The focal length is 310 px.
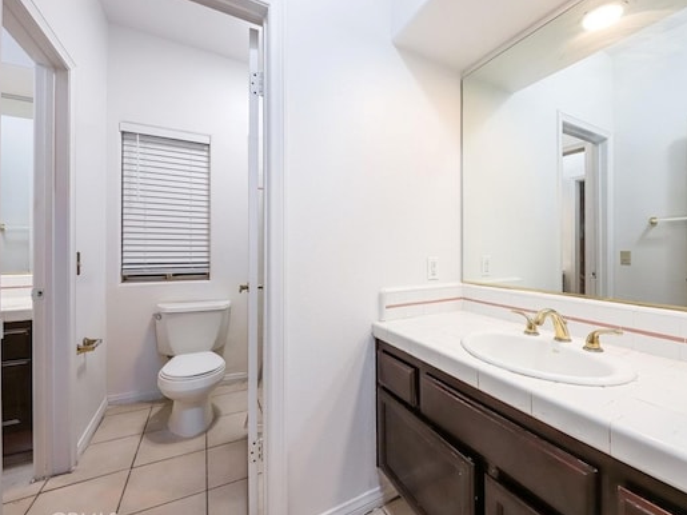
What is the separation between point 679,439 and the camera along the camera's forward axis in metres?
0.49

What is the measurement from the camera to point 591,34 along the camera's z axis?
1.12 metres

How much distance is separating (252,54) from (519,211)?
1.44 m

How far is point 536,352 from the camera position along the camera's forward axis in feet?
3.55

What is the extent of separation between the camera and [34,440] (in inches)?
67.8

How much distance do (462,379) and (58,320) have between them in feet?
6.28

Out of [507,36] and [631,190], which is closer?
[631,190]

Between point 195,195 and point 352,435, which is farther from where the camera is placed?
point 195,195

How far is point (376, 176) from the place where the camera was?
1.40 m

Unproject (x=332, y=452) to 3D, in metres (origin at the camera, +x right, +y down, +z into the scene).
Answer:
(-0.03, 0.82, 1.35)

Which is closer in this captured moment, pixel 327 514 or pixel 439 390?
pixel 439 390

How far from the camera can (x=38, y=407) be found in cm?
170

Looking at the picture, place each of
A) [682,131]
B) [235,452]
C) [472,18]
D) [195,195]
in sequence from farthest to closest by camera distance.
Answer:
1. [195,195]
2. [235,452]
3. [472,18]
4. [682,131]

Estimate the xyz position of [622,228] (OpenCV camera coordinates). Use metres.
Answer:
(1.09, -0.11, 1.10)

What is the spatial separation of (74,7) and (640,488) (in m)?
2.86

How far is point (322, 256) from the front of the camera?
4.30ft

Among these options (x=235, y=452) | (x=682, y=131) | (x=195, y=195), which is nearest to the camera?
(x=682, y=131)

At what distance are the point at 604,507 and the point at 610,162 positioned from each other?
3.79ft

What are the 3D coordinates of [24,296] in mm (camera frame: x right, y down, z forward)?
(-1987, 240, 2215)

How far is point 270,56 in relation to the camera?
1199 mm

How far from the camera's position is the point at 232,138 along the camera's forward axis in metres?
2.63

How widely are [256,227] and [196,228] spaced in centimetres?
150

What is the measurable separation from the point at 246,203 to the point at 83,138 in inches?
41.4
